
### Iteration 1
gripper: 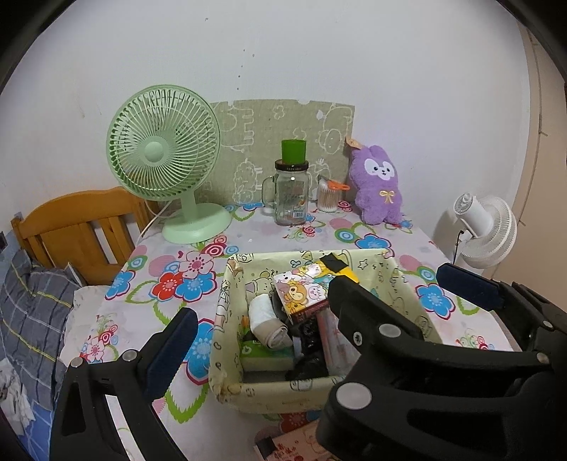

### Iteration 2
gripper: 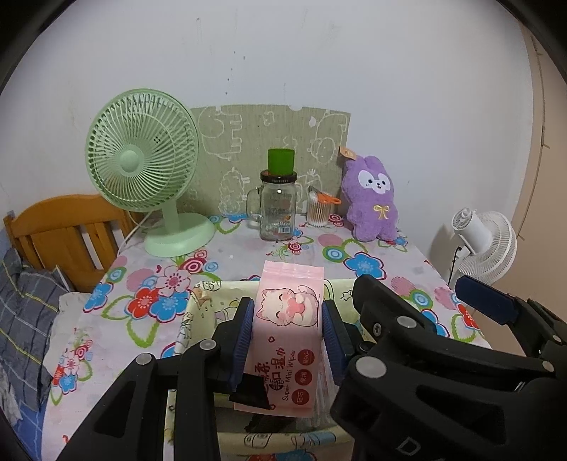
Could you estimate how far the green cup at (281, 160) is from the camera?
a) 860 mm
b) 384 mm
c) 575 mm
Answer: b)
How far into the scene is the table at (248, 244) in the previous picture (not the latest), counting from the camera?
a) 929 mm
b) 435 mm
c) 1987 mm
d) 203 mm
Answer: b)
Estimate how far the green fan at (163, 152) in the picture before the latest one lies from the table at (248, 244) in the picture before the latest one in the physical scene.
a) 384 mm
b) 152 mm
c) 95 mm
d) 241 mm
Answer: d)
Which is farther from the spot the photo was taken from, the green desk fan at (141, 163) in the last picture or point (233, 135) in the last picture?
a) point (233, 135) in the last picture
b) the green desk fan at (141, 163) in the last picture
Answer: a)
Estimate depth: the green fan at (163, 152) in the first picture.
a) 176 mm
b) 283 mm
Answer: b)
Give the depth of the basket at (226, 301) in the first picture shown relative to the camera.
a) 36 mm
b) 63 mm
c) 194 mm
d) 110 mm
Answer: c)
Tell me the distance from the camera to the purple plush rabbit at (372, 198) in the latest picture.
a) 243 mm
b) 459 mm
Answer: b)
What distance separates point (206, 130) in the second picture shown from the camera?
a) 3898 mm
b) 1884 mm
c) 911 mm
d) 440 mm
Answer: d)
